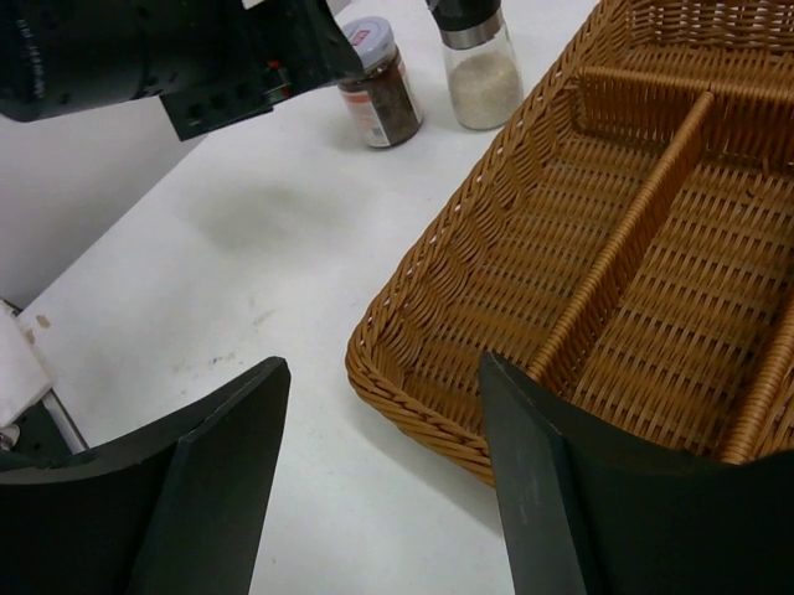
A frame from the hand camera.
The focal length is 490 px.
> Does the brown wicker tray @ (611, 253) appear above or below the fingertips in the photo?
above
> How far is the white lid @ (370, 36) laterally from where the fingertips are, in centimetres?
1.6 left
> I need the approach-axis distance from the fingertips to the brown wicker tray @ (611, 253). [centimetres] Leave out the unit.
10.1
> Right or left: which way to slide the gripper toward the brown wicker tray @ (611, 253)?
right
